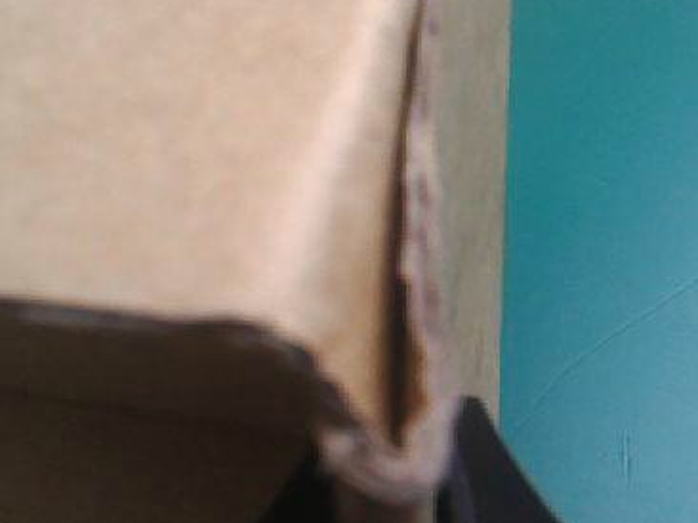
What distance is point (x=128, y=209) from the camera at? In cm, please. Return JSON.

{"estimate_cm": 8.9}

From point (x=569, y=117), how far is point (x=149, y=130)? In cm, please. Return JSON.

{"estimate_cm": 22.0}

Which of point (x=616, y=220) and point (x=149, y=130) is the camera farther from? Return JSON.

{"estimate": "point (x=616, y=220)"}

I want to know how far point (x=531, y=438) is from the camera. In cm, please. Return JSON.

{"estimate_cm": 24.0}

Pick the nearer of point (x=185, y=195) and point (x=569, y=117). Return JSON.

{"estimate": "point (x=185, y=195)"}

Give me the range from the camera to point (x=571, y=94). In cm, please. Return JSON.

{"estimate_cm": 29.7}

